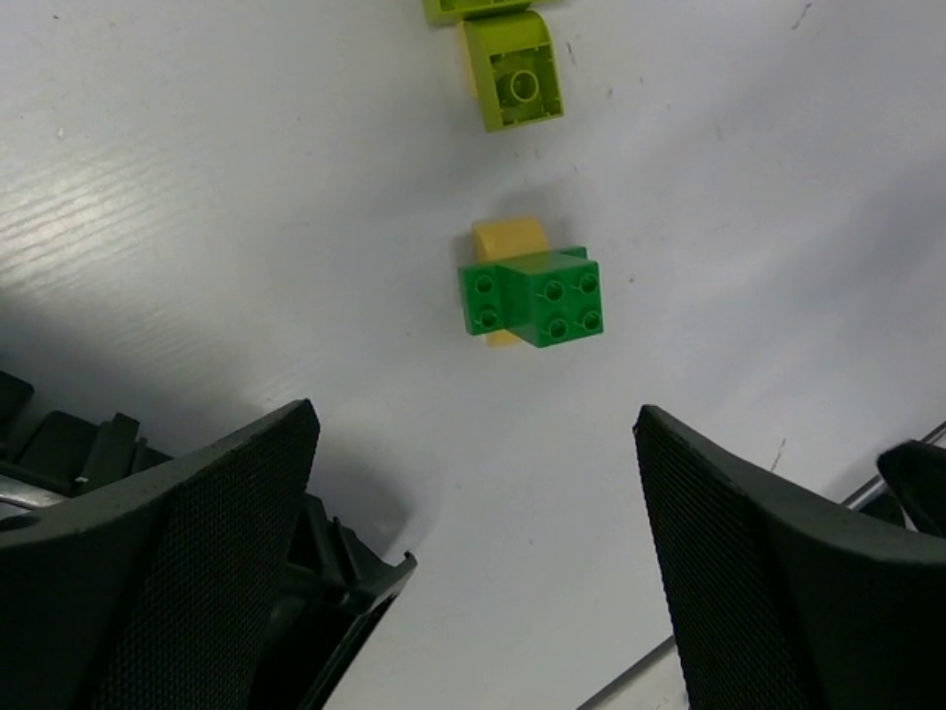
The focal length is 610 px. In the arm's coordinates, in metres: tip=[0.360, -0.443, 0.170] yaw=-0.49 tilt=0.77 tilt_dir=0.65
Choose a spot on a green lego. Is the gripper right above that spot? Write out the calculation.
Green lego: at (529, 297)
Spot straight below the gripper: (365, 317)
Error right in the picture ~ 0.057 m
Error up in the picture ~ 0.014 m
Picture right, in the arm's axes = (cos(yaw), sin(yaw)) = (cos(-0.49), sin(-0.49)) = (0.882, -0.471)
Picture up, in the arm's axes = (-sin(yaw), cos(yaw)) = (0.471, 0.882)
Move = error right * picture right + error up * picture up = 0.057 * (0.882, -0.471) + 0.014 * (0.471, 0.882) = (0.057, -0.014) m
Target = tip + move = (0.360, -0.443) + (0.057, -0.014) = (0.417, -0.457) m
Length of the move = sqrt(0.057**2 + (-0.014)**2) = 0.059 m
Lined up (within 0.02 m)? 0.059 >= 0.02, so no
